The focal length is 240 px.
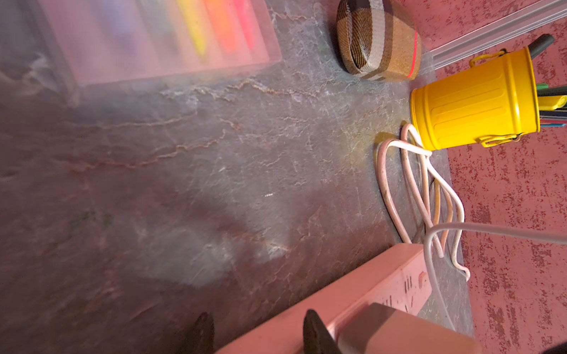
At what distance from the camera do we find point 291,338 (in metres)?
0.098

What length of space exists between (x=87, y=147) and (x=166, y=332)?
2.66 inches

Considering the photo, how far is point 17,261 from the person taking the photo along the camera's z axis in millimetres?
57

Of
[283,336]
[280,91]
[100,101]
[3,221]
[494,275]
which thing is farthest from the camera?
[494,275]

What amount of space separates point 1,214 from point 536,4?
0.733 m

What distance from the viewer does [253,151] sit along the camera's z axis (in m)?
0.128

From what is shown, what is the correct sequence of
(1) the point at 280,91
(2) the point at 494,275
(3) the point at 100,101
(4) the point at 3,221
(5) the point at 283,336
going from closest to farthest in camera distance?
1. (4) the point at 3,221
2. (3) the point at 100,101
3. (5) the point at 283,336
4. (1) the point at 280,91
5. (2) the point at 494,275

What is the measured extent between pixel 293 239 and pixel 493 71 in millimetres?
329

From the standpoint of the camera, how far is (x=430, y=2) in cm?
41.0

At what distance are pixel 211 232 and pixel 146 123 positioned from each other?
4.9 cm

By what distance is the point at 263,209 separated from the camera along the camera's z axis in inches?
5.04

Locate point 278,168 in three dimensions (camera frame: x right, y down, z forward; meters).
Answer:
(-0.004, -0.004, 0.141)

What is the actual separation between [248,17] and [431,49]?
60.0cm

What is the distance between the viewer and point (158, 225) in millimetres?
86

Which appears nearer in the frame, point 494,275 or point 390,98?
point 390,98

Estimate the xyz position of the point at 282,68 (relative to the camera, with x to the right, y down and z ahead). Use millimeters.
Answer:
(-2, -64, 157)

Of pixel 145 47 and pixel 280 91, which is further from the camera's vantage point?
pixel 280 91

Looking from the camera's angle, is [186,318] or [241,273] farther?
[241,273]

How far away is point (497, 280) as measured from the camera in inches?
21.72

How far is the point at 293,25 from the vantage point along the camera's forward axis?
173 mm

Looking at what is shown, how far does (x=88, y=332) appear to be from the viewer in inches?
2.58

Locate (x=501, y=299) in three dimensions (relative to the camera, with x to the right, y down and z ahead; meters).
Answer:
(0.455, 0.244, 0.549)

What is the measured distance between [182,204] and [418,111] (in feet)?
1.183
